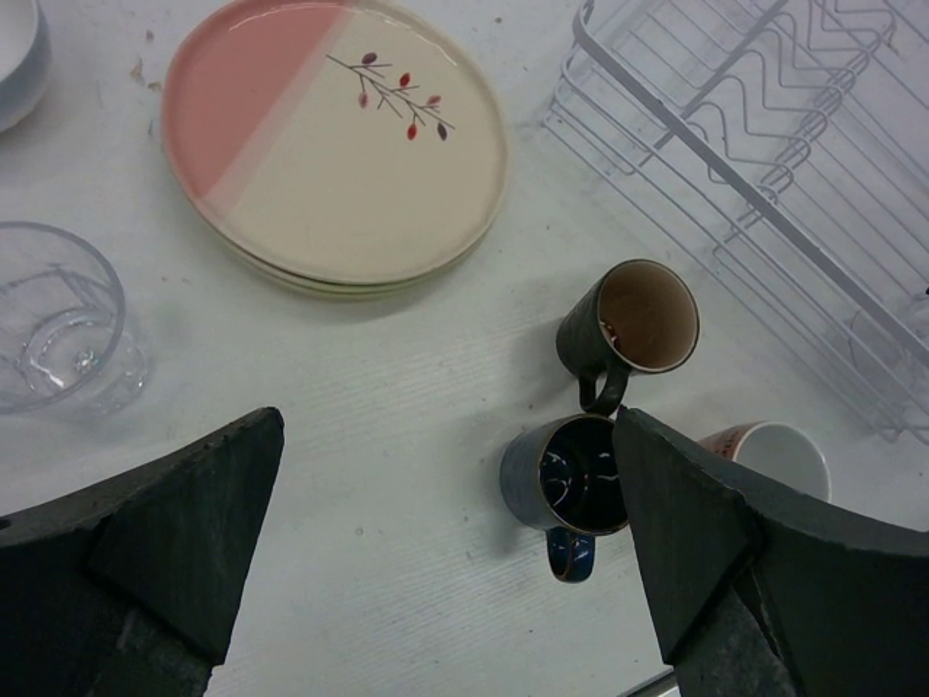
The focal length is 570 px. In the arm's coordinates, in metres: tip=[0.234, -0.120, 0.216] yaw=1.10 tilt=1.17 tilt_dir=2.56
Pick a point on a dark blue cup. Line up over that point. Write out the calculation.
Dark blue cup: at (559, 475)
Going straight down, the gripper lands at: (366, 495)
Error right in the image ≈ 0.111 m
Error up in the image ≈ 0.012 m
Image right, in the arm's axes = (cos(yaw), sin(yaw)) = (cos(1.10), sin(1.10)) = (0.454, 0.891)
Image up, in the arm's axes = (-sin(yaw), cos(yaw)) = (-0.891, 0.454)
Move = error right · image right + error up · image up = 0.111 · (0.454, 0.891) + 0.012 · (-0.891, 0.454) = (0.040, 0.104) m
Target = tip + move = (0.234, -0.120) + (0.040, 0.104) = (0.274, -0.016) m
Distance to move = √(0.040² + 0.104²) = 0.111 m
Lined up before the move (within 0.02 m)? 0.111 ≥ 0.02, so no
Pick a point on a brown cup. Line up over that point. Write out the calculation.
Brown cup: at (633, 323)
Going straight down, the gripper lands at: (366, 495)
Error right in the image ≈ 0.167 m
Error up in the image ≈ 0.113 m
Image right, in the arm's axes = (cos(yaw), sin(yaw)) = (cos(1.10), sin(1.10)) = (0.454, 0.891)
Image up, in the arm's axes = (-sin(yaw), cos(yaw)) = (-0.891, 0.454)
Move = error right · image right + error up · image up = 0.167 · (0.454, 0.891) + 0.113 · (-0.891, 0.454) = (-0.025, 0.200) m
Target = tip + move = (0.234, -0.120) + (-0.025, 0.200) = (0.209, 0.080) m
Distance to move = √((-0.025)² + 0.200²) = 0.202 m
Lined up before the move (within 0.02 m)? 0.202 ≥ 0.02, so no
